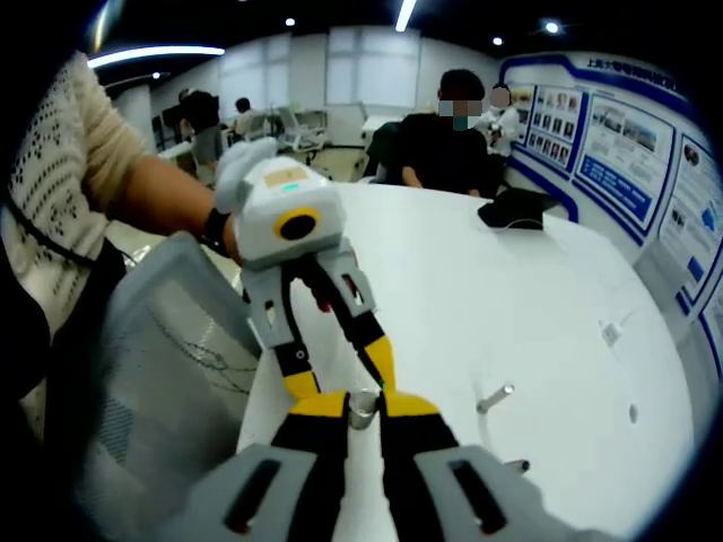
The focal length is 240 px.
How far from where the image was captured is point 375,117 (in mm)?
2543

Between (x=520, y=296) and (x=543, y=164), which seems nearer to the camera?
(x=520, y=296)

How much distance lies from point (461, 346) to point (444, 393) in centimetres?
6.9

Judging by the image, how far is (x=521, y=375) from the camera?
23.5cm

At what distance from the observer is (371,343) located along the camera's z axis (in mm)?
163

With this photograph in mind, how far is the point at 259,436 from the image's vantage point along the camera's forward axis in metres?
0.179

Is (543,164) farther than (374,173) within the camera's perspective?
Yes

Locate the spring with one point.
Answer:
(362,414)

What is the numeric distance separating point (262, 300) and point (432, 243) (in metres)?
0.349

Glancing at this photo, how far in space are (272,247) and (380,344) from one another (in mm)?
99

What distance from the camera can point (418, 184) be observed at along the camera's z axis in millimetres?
953

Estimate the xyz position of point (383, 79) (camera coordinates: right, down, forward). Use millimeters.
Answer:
(317, -3531, 3090)

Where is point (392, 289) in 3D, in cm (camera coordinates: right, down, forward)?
(3.8, 1.5, 33.7)

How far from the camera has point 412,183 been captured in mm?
957

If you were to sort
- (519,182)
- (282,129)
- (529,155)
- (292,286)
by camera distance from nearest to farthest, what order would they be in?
(292,286) < (529,155) < (519,182) < (282,129)

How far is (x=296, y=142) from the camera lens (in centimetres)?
212.2

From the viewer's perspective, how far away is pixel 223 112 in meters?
3.246

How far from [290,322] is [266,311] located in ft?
0.064
